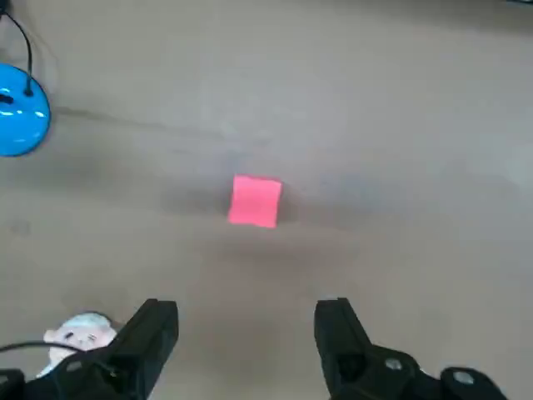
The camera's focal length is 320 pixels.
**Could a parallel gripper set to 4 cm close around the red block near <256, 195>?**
no

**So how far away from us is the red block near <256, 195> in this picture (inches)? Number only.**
16.1

